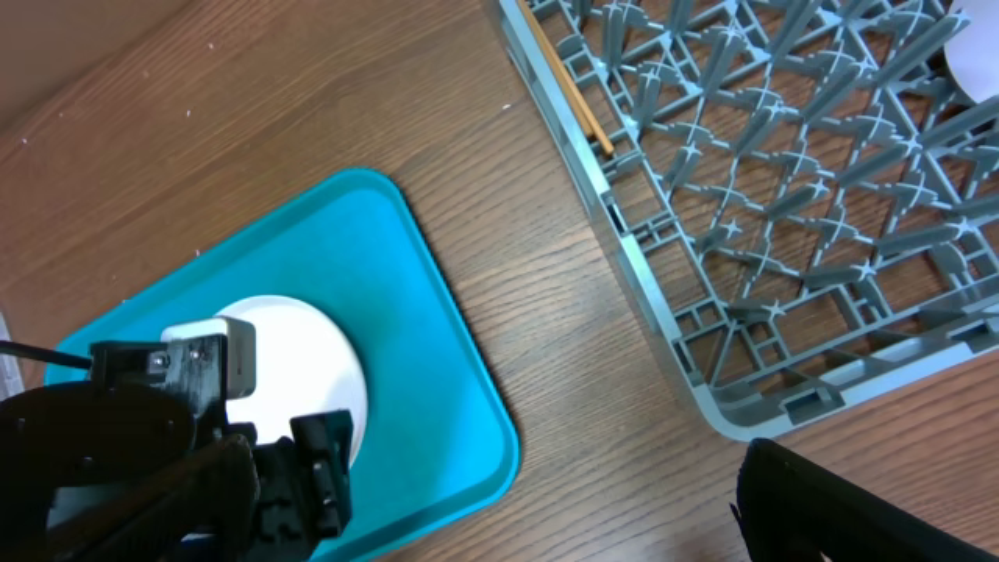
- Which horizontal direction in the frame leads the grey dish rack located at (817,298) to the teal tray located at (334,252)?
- left
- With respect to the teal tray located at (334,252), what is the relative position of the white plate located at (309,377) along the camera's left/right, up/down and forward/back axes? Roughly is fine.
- left by 21 millimetres, down by 110 millimetres, back by 5 millimetres
